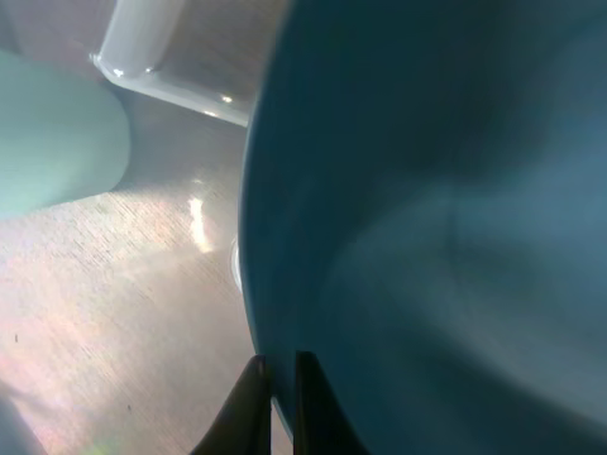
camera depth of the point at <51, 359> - 25.7 cm
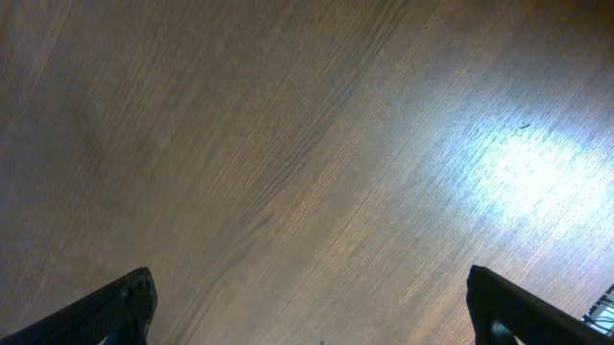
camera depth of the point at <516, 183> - 33.4 cm
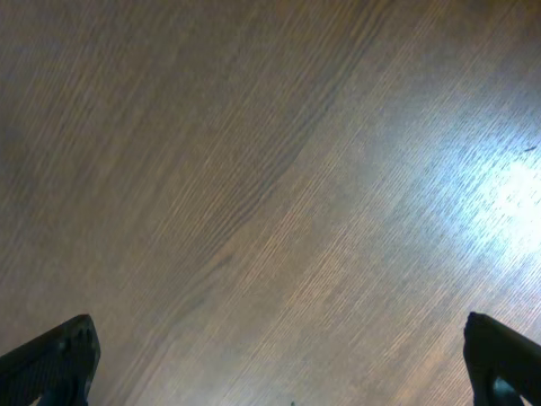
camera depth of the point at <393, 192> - 32.6 cm
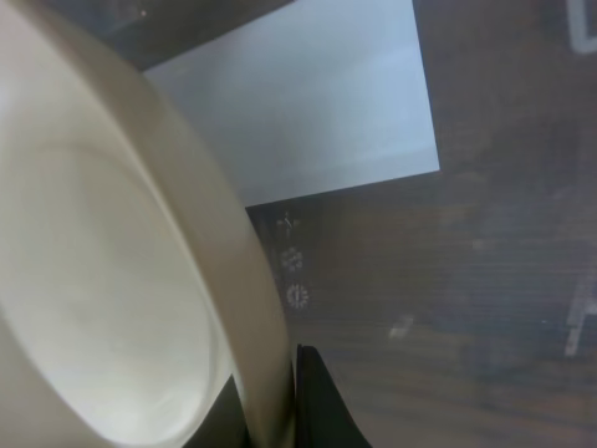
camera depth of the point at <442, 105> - 13.6 cm
